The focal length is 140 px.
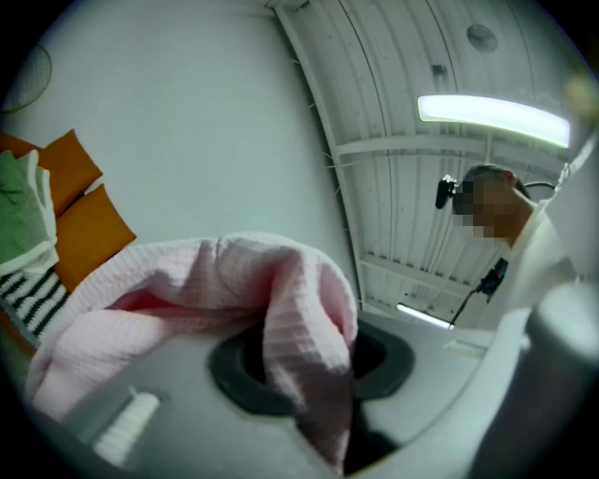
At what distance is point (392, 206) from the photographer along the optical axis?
1.86 m

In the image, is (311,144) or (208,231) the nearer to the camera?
(208,231)

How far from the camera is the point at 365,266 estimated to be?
3182 mm

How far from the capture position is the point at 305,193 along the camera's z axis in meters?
1.75

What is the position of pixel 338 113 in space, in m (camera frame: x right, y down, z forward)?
(0.482, -1.593, 1.431)

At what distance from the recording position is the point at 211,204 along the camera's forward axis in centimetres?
108.7

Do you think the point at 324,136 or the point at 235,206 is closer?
the point at 235,206

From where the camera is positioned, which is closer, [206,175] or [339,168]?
[206,175]

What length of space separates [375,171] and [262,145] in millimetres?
1452

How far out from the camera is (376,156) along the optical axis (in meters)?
1.54

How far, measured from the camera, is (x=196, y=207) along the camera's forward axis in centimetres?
101.2

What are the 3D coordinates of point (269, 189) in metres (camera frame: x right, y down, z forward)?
(-0.309, -0.516, 1.420)

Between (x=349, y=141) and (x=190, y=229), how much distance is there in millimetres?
2058

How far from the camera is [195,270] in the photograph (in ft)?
0.33

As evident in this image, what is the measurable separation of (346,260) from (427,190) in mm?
1990

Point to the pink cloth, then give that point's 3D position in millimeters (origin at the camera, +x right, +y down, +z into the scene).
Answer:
(182, 281), at (-95, 35, 96)

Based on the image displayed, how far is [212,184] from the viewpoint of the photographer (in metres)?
1.05

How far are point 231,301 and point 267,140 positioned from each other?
156.9cm
